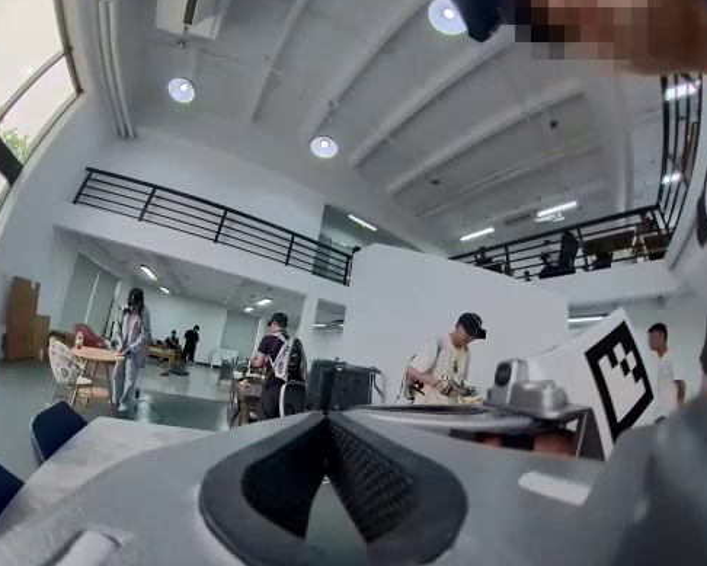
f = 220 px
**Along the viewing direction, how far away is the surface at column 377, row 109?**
Its depth is about 13.3 feet.

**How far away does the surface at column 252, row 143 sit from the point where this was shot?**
Estimated at 14.0 feet.

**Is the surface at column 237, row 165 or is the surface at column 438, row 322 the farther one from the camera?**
The surface at column 237, row 165 is deeper.

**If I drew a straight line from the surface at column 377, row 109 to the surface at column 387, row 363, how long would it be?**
Around 16.1 feet, point to point.

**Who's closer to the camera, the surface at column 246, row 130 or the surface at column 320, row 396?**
Should be the surface at column 320, row 396.

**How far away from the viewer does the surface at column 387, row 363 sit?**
10.7 feet from the camera.

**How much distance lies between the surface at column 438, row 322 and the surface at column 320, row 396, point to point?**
Looks like 7.0 feet.

